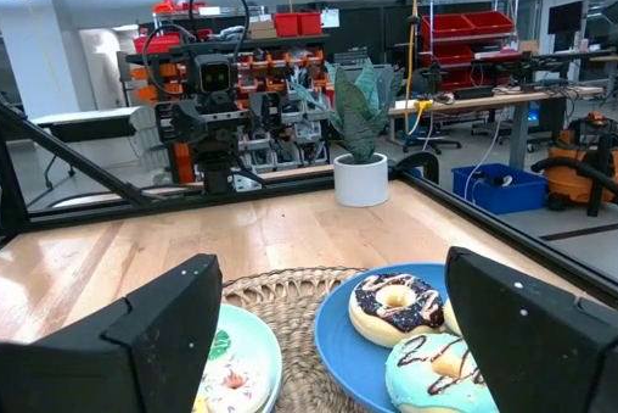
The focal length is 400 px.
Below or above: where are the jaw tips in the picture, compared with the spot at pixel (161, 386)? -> Above
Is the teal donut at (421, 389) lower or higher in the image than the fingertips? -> Lower
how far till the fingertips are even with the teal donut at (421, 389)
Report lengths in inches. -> 3.6 in
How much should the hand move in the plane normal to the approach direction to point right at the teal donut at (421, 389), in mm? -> Right: 66 mm; down: 143 mm
